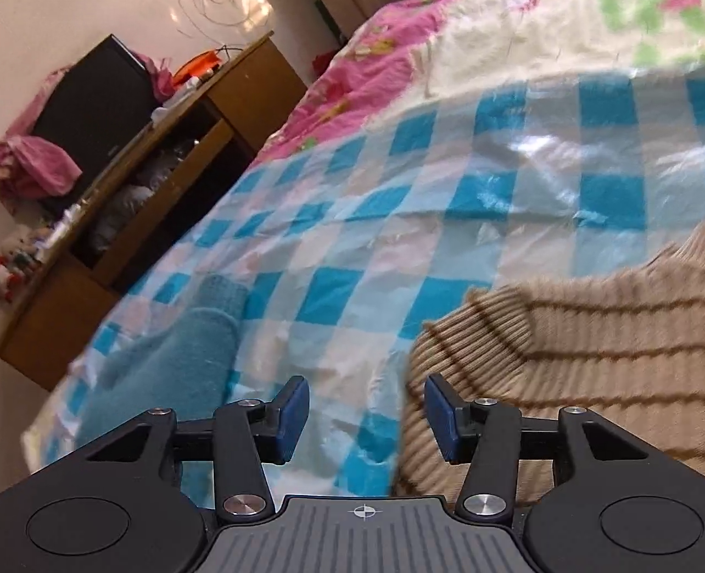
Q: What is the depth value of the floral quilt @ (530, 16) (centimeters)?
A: 53.5
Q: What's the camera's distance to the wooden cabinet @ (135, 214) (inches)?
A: 41.5
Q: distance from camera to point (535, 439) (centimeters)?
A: 8.6
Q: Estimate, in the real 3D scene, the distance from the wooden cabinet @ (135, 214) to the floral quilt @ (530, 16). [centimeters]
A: 108.8
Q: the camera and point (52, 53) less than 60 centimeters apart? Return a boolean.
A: false
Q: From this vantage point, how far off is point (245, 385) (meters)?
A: 0.373
